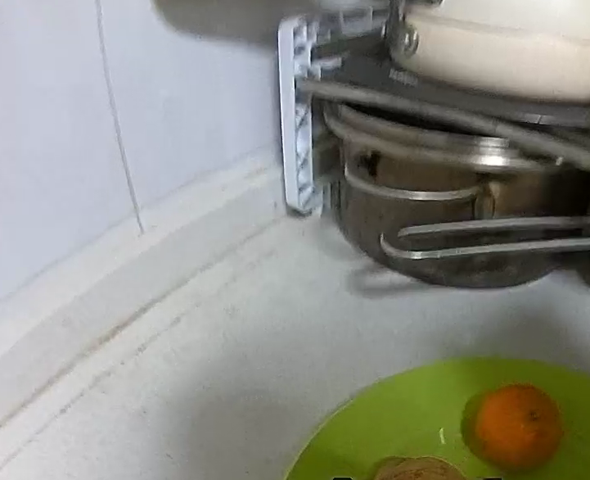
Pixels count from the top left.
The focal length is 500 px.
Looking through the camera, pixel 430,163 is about 27.6 cm away.
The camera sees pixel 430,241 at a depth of 27.6 cm.
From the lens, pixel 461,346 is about 28.8 cm away.
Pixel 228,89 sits 36.0 cm from the camera.
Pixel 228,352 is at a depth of 30.5 cm.
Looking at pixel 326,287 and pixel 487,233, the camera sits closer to pixel 487,233.
